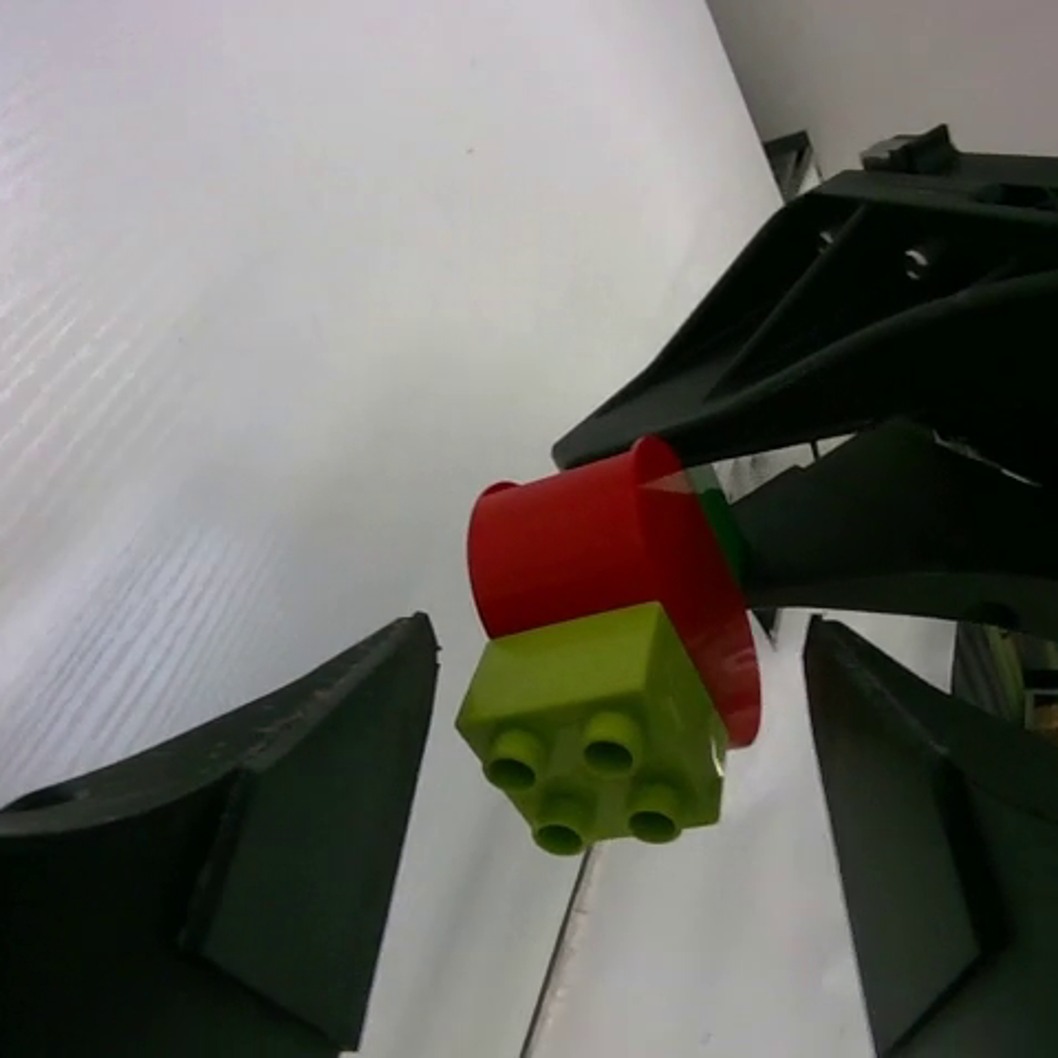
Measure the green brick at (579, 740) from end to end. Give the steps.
Physical size ≈ 3.9 cm
Opposite edges: (484, 765), (713, 707)
Apparent size = √((713 − 484)² + (765 − 707)²) = 236 px
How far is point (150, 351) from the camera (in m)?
0.239
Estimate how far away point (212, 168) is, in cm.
25.9
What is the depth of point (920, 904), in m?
0.086
